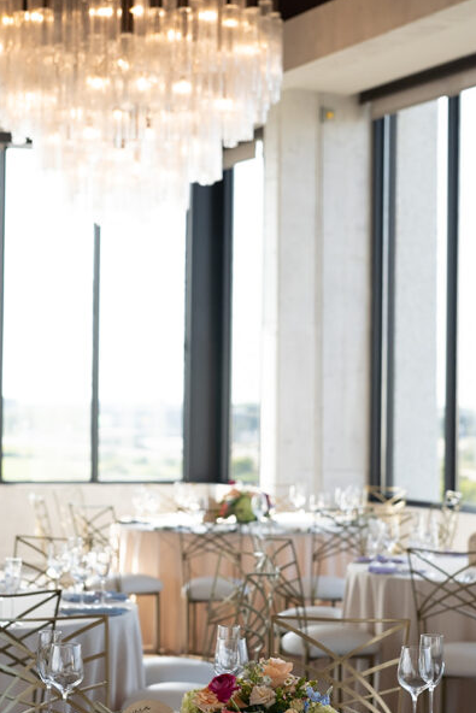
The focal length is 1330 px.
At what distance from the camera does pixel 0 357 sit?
13411mm

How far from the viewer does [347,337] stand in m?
12.1

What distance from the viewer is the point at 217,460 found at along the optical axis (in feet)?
45.4

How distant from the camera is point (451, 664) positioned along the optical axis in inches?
250

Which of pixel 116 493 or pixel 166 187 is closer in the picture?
pixel 166 187

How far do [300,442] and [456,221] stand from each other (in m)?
2.37

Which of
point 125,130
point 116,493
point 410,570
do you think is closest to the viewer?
point 410,570

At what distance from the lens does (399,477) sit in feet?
38.8

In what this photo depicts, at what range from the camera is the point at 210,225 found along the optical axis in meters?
13.9

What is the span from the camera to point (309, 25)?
10.4 m

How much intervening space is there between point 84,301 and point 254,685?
10.8 meters

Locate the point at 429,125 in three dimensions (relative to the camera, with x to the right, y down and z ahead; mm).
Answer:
(1659, -1998, 11738)

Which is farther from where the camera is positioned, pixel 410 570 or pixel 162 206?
pixel 162 206

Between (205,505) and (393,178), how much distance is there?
3.37 m

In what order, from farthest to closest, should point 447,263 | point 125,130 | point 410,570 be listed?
point 447,263 → point 125,130 → point 410,570

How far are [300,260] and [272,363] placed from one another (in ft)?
3.09

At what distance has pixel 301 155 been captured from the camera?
11929 mm

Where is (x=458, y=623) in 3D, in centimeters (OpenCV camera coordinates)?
(112, 136, 677)

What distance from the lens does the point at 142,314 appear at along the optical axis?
45.2 feet

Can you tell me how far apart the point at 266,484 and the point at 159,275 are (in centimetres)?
300

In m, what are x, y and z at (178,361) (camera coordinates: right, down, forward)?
(-0.62, 0.06, 13.89)

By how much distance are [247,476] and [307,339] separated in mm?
1897

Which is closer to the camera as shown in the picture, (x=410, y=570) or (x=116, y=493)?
(x=410, y=570)
